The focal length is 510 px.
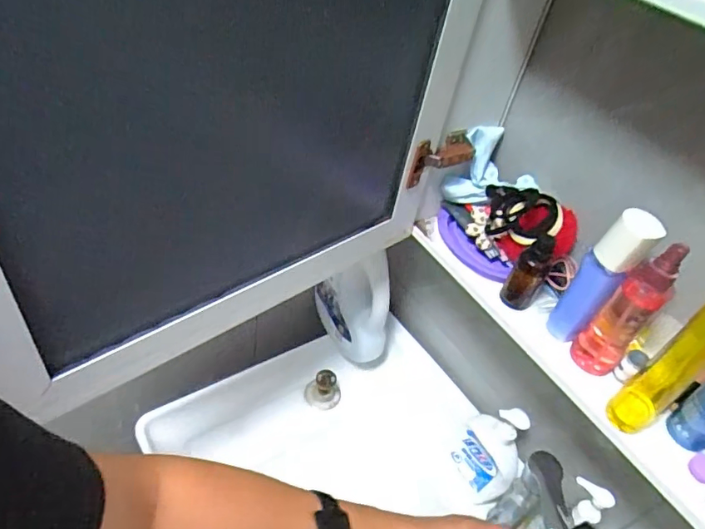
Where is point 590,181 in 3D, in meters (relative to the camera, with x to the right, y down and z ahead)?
(0.279, -0.097, 0.599)

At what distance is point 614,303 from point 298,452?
0.547 metres

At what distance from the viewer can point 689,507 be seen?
0.458 m

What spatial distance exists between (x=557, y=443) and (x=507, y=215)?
34.3 cm

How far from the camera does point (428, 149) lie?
0.572m

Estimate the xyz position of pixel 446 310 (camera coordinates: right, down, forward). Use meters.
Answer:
(0.159, 0.078, 0.868)

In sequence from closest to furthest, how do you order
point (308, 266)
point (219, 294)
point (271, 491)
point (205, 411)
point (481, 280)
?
1. point (271, 491)
2. point (219, 294)
3. point (308, 266)
4. point (481, 280)
5. point (205, 411)

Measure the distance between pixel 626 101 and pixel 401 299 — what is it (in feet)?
1.688

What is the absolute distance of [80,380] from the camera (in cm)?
42.3

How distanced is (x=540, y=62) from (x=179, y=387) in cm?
72.1

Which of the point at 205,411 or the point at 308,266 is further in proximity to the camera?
the point at 205,411

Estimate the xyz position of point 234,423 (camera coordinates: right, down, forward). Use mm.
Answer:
(-190, 256, 823)

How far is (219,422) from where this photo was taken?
0.817 metres

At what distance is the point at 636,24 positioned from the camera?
475 millimetres

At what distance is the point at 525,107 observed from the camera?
24.33 inches

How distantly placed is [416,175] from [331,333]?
0.414 metres

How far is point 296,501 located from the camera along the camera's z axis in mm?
449

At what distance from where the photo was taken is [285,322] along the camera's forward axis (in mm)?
918

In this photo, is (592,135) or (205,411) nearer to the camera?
(592,135)

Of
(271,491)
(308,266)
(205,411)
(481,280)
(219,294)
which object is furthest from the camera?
(205,411)

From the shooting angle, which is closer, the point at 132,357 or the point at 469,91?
the point at 132,357

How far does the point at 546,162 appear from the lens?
633 millimetres

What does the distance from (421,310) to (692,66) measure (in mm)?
556
